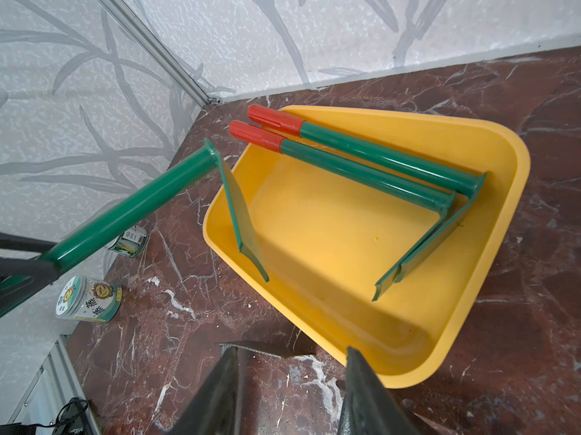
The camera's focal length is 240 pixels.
Measured from the camera, point (406, 145) is 0.307 m away.
As for point (222, 422) and point (219, 100), the farther away is point (219, 100).
The z-distance from the camera to point (580, 290) is 0.208 m.
